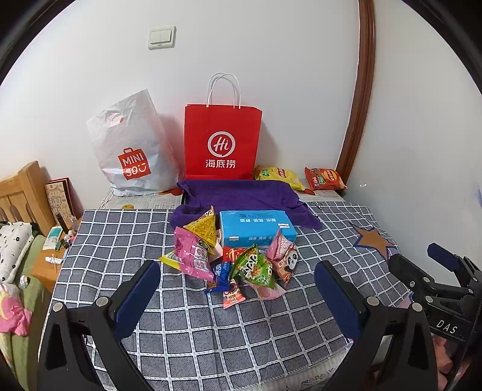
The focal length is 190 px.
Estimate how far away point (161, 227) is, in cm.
41.7
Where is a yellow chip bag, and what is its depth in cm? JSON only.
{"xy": [288, 177], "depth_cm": 68.3}
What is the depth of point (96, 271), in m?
0.276
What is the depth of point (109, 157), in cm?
44.7
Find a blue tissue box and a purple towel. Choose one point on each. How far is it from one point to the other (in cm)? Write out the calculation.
Blue tissue box: pixel (243, 228), depth ≈ 36.7 cm
Purple towel: pixel (233, 194), depth ≈ 58.6 cm
Gap in the image plane ≈ 8.8 cm
Depth gap = 58.6 − 36.7 = 21.9 cm
Straight-line distance = √(gap in the image plane² + depth gap²) = √(8.8² + 21.9²) = 23.6 cm
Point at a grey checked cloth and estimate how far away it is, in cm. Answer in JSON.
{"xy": [186, 342], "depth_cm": 21.2}
